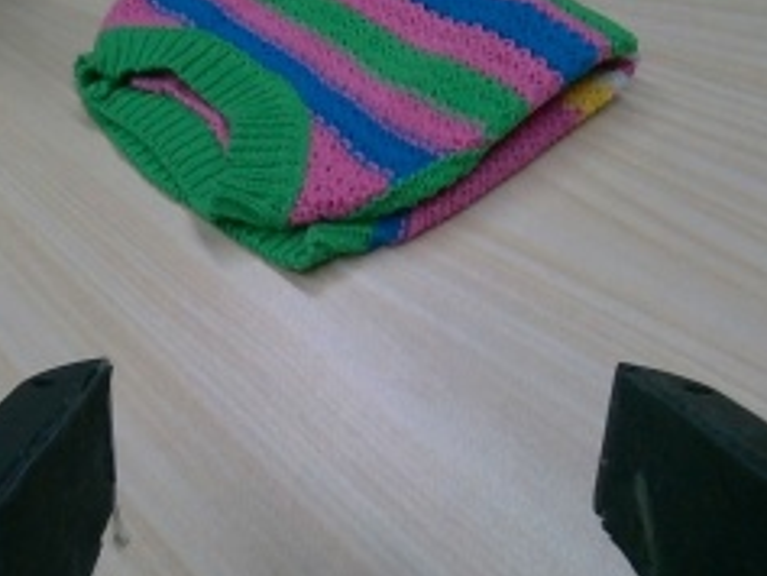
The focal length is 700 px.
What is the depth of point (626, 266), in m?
0.179
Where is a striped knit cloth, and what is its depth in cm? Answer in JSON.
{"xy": [328, 95], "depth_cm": 21.2}
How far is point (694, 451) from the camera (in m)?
0.078
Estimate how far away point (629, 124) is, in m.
0.209
